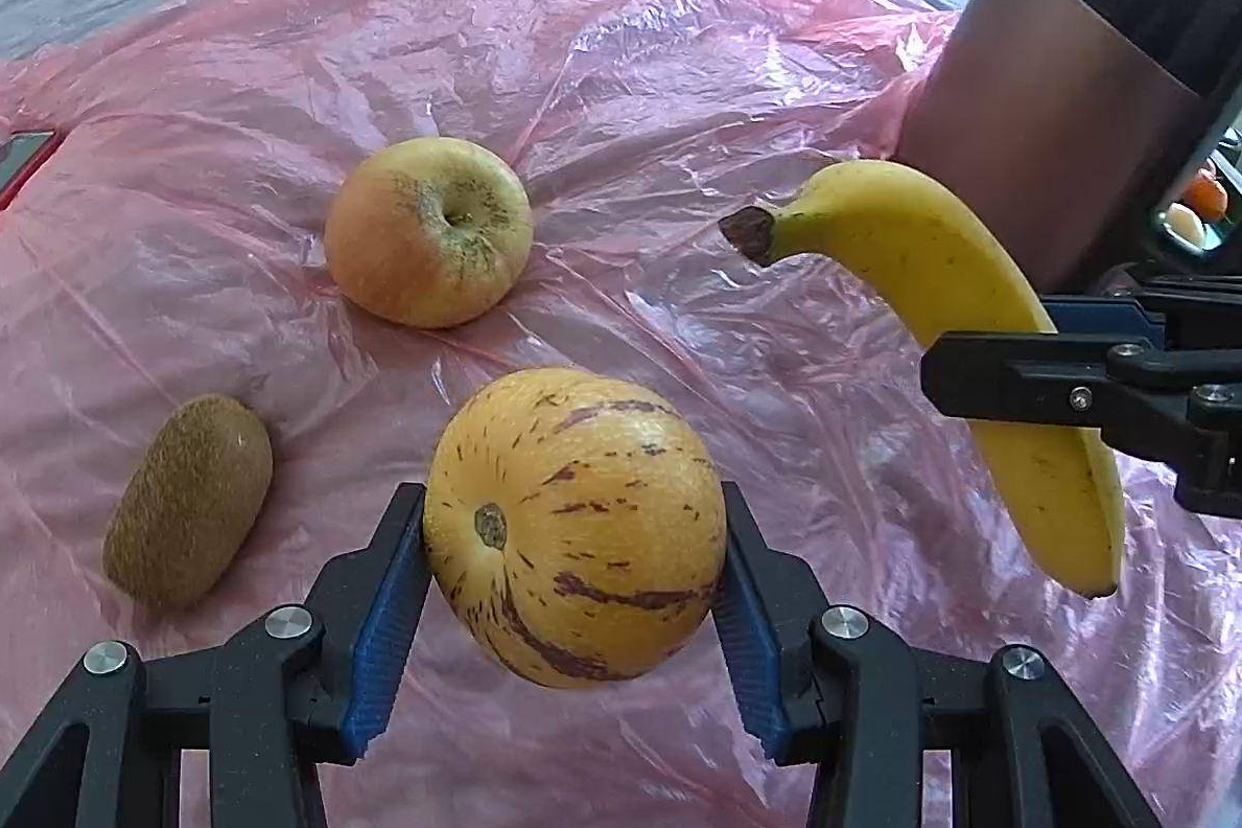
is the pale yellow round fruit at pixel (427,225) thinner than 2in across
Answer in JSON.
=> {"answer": false}
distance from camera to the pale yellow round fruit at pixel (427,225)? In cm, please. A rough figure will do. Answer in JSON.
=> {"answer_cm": 20}
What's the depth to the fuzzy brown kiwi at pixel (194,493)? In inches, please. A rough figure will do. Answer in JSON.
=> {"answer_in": 6}
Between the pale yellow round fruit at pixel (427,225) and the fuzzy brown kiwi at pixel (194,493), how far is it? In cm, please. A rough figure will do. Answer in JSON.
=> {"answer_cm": 11}
